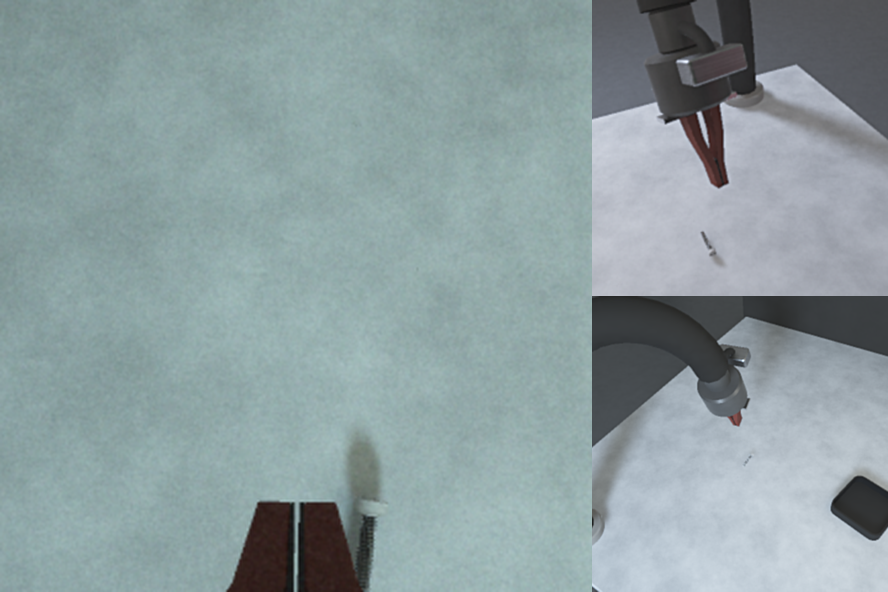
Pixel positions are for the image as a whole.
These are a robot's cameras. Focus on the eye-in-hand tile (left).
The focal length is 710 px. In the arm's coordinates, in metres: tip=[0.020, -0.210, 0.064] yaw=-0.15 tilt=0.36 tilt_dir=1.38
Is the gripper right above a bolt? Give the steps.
Bolt: at (366, 535)
Spot straight below the gripper: (291, 519)
Offset right in the picture ~ 0.024 m
Offset up in the picture ~ -0.004 m
Picture right, in the arm's axes = (cos(yaw), sin(yaw)) = (cos(-0.15), sin(-0.15)) = (0.989, -0.149)
Picture up, in the arm's axes = (-sin(yaw), cos(yaw)) = (0.149, 0.989)
Move = offset right * picture right + offset up * picture up = 0.024 * (0.989, -0.149) + (-0.004) * (0.149, 0.989) = (0.023, -0.008) m
New position = tip + move = (0.020, -0.210) + (0.023, -0.008) = (0.043, -0.218) m
Distance to move = sqrt(0.023**2 + (-0.008)**2) = 0.024 m
Lined up (within 0.02 m)? 0.024 >= 0.02, so no
